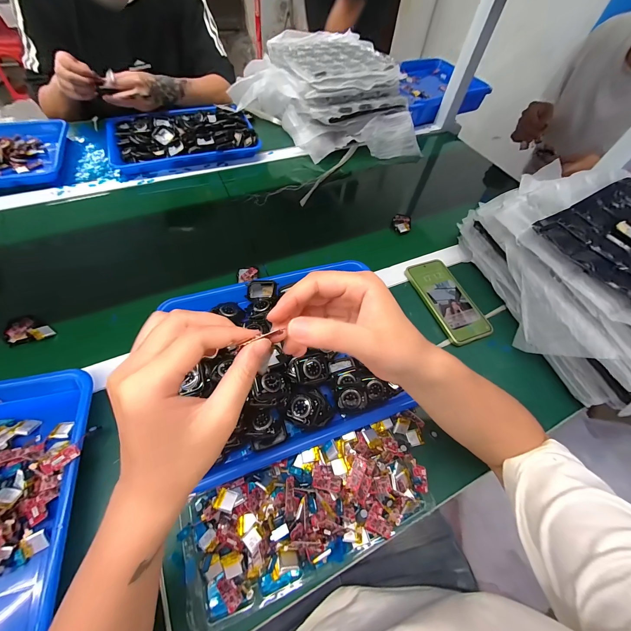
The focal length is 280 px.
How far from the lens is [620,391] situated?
0.335m

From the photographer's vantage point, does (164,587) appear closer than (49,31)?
Yes

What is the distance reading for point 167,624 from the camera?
265 mm

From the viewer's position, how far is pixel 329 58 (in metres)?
0.692

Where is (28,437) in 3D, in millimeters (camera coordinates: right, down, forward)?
(-330, 140, 323)

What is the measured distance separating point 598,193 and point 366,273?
17.69 inches

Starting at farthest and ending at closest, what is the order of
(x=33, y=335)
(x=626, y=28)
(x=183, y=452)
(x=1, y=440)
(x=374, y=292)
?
1. (x=626, y=28)
2. (x=33, y=335)
3. (x=1, y=440)
4. (x=374, y=292)
5. (x=183, y=452)

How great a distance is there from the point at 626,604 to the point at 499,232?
416 mm

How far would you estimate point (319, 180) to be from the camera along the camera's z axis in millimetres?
627

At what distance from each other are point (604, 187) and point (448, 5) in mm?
1334

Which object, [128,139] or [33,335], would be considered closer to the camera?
[33,335]

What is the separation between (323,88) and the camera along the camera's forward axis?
63.7 centimetres

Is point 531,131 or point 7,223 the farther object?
point 7,223

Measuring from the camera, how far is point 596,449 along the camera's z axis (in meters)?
0.563

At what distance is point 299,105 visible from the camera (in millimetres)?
669

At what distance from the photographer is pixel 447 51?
4.067 feet

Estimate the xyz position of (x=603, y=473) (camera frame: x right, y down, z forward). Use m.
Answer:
(0.557, 0.305, 0.543)

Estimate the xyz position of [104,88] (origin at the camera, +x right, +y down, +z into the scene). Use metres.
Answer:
(-0.467, -0.503, 0.622)

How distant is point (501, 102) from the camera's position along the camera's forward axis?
3.480ft

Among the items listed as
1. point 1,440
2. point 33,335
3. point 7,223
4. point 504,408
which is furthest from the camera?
point 7,223

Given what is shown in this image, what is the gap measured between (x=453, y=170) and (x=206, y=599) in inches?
41.17

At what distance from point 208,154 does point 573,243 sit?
691mm

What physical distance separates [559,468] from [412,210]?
87.2cm
